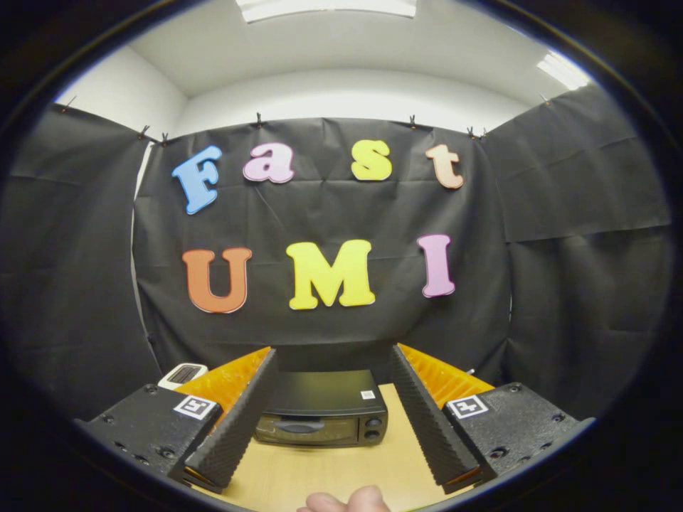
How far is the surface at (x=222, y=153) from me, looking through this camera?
37.9 inches.
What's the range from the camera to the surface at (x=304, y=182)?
39.4 inches.
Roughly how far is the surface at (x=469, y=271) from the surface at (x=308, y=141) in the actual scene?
42.1 inches.
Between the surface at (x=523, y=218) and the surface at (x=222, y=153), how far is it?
60.4 inches.
